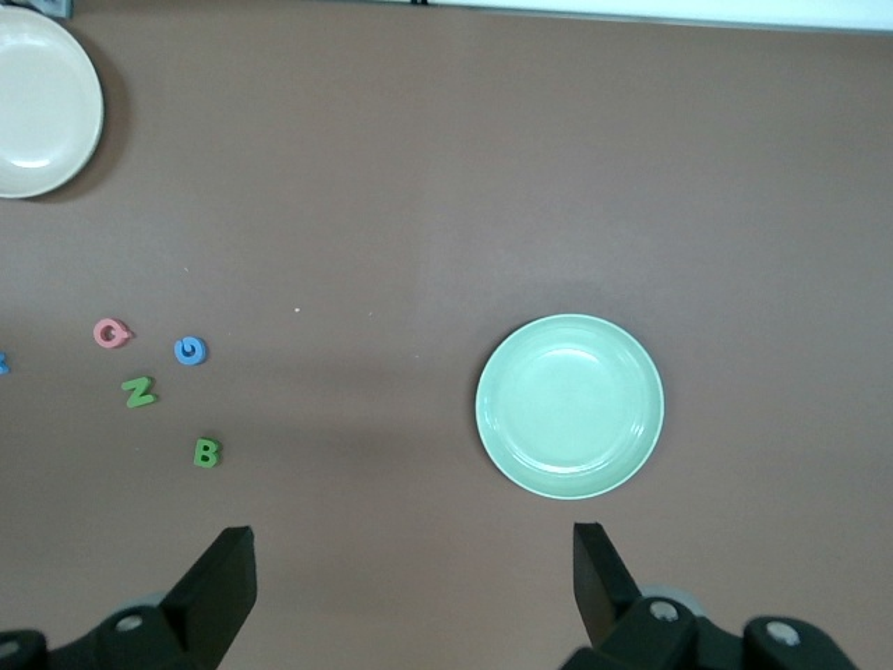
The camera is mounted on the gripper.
**does the tool need to go right to center on the pale green plate at pixel [568, 390]
(A) Yes
(B) No**
A

**i need the depth for the pale green plate at pixel [568, 390]
(A) 388mm
(B) 885mm
(C) 586mm**
C

